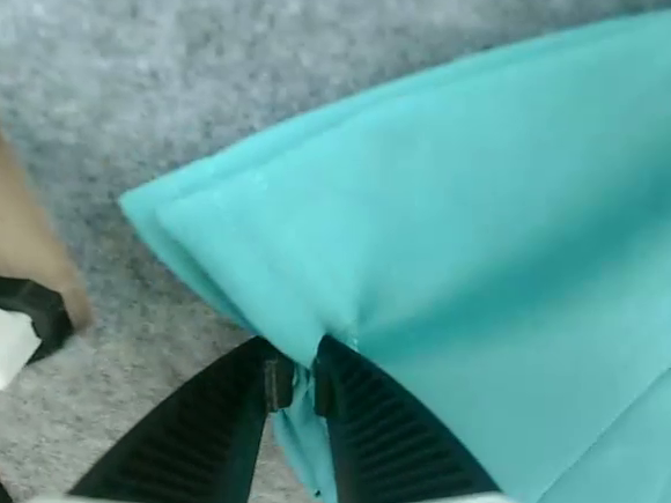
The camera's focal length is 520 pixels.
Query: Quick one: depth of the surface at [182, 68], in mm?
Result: Looks like 88 millimeters.
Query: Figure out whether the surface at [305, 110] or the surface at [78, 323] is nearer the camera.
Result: That would be the surface at [305, 110].
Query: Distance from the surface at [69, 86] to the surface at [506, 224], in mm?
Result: That's roughly 82 millimeters.
